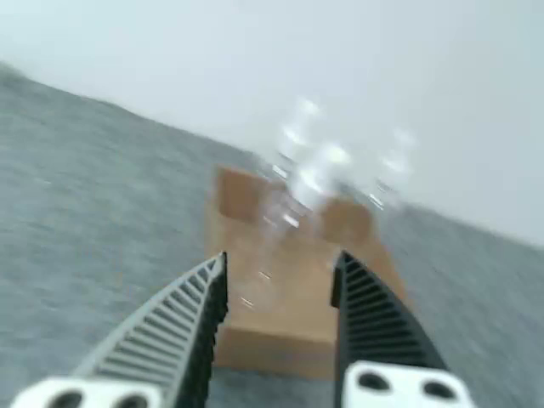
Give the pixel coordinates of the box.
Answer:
(281,339)

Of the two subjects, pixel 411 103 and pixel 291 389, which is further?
pixel 411 103

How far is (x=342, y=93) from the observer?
0.450m

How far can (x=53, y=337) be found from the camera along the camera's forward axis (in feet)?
0.718

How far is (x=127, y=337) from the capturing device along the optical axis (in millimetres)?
91

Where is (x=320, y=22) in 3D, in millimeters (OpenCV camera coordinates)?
(51, -191, 398)

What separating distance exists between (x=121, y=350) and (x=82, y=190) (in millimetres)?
240

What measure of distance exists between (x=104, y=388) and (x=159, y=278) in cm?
19.8

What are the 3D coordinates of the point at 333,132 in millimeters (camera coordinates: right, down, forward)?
(79, -94, 481)

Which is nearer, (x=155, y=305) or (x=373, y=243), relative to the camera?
(x=155, y=305)

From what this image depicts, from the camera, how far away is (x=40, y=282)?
23.7 cm

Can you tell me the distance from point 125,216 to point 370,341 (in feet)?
0.801

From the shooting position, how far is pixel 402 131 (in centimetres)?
47.5

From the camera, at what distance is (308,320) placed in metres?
0.295

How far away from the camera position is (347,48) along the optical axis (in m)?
0.415

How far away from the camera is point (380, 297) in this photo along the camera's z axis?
4.07 inches

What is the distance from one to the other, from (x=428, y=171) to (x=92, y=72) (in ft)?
1.411
